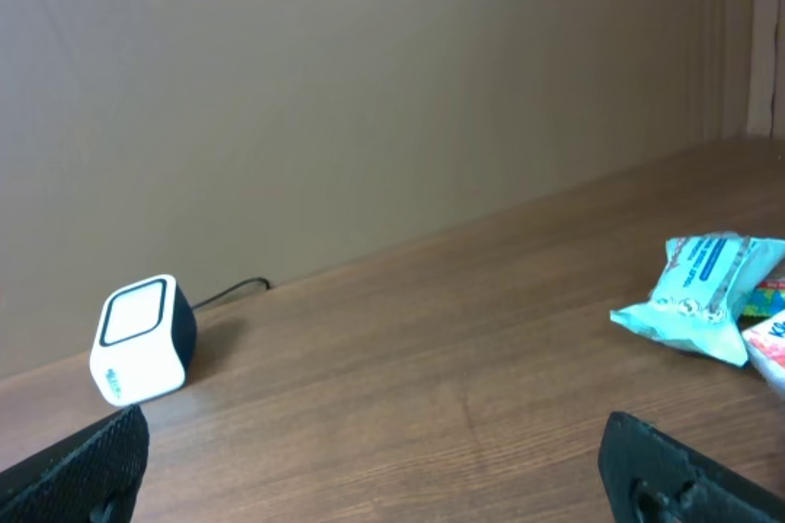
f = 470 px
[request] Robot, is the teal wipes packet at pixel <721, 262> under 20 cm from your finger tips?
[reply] no
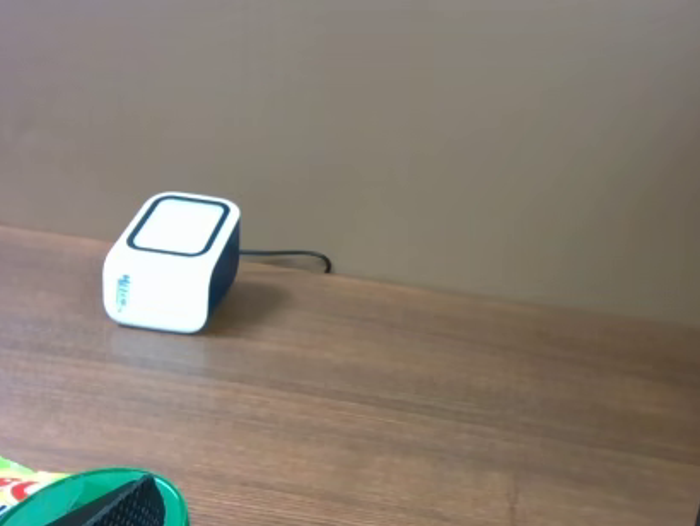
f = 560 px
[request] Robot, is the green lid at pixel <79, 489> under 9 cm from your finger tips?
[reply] no
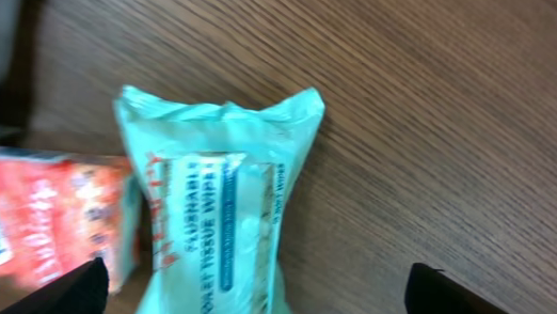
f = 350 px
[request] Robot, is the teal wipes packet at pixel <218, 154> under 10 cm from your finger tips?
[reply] yes
